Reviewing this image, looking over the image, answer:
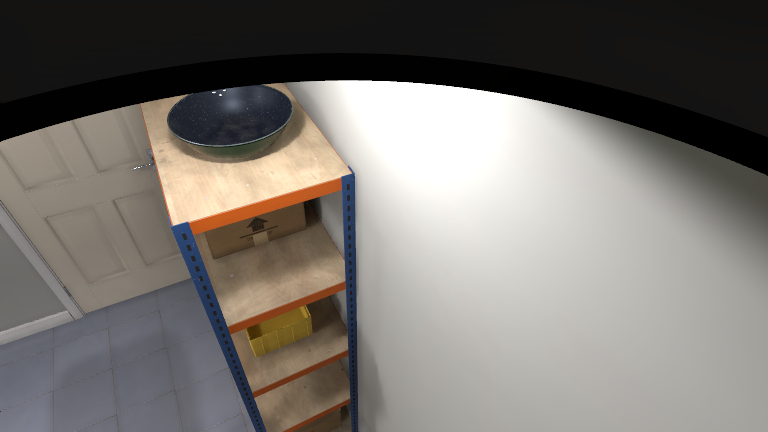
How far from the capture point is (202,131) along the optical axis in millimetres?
1245

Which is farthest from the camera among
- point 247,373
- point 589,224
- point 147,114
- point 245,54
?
point 247,373

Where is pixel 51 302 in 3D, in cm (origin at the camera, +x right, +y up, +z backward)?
(-202.0, -52.6, -270.4)

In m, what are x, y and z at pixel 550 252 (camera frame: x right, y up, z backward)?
(0.215, -0.047, -0.574)

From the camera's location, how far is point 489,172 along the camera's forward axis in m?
0.64

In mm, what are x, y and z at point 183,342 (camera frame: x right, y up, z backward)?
(-1245, -785, -2762)

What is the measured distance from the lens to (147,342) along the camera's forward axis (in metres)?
2.75

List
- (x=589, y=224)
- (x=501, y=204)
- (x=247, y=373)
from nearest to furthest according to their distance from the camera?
(x=589, y=224), (x=501, y=204), (x=247, y=373)

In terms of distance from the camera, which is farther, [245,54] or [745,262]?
[745,262]

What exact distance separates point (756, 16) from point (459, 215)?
73.3cm

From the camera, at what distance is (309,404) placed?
6.511 ft

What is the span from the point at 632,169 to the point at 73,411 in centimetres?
300.6

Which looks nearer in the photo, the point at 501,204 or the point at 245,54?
the point at 245,54

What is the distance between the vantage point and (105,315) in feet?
9.46

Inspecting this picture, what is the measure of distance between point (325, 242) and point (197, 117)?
0.57m

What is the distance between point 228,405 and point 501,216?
2.37 metres

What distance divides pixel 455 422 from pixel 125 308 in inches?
104.25

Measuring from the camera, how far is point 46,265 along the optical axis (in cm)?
253.2

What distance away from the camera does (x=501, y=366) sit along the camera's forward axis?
777 mm

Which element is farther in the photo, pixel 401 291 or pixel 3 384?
pixel 3 384

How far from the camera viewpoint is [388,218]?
1.04m

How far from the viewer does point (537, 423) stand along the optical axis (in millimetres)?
728

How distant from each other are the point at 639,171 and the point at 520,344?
370mm
